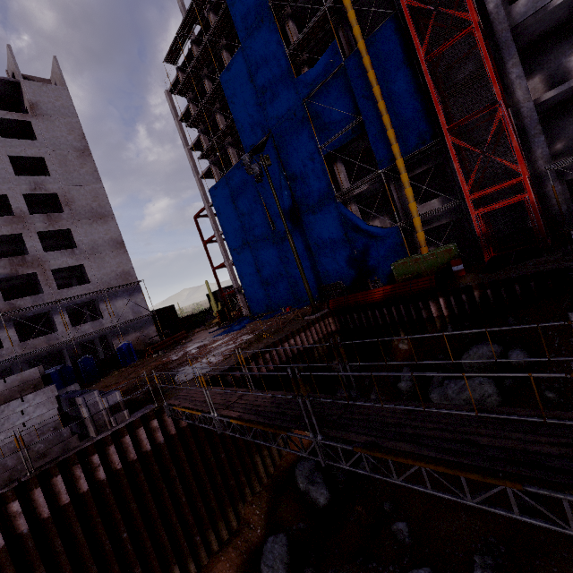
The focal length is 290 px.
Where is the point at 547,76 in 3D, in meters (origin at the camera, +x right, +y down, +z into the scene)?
(16.23, -13.05, 17.81)

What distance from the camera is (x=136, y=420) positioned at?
10.5 metres

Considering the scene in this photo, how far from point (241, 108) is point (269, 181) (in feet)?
43.6

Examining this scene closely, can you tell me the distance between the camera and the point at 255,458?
1344 centimetres

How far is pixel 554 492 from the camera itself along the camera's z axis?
121 inches

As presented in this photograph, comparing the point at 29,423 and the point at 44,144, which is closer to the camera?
the point at 29,423

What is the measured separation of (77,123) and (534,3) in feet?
137

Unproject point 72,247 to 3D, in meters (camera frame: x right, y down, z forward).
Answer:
(-25.15, -4.59, 33.75)

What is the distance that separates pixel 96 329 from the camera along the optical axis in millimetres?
30344

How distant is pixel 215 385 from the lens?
42.5 ft

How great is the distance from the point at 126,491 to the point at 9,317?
25.9m

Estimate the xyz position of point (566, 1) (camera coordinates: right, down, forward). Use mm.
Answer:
(14069, -14339, 14406)

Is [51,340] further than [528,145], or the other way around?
[51,340]

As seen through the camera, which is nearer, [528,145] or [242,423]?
[242,423]

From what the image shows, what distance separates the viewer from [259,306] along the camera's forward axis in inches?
1318

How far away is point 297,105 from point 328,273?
14.1 m

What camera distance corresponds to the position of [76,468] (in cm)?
913

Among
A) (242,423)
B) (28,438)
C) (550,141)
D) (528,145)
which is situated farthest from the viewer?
(550,141)

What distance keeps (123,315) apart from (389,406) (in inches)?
1359

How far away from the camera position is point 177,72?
115 feet

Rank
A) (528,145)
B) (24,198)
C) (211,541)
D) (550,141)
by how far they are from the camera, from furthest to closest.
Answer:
(24,198) > (550,141) > (528,145) > (211,541)

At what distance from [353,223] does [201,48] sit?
24.9m

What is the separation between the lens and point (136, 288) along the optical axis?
3388cm
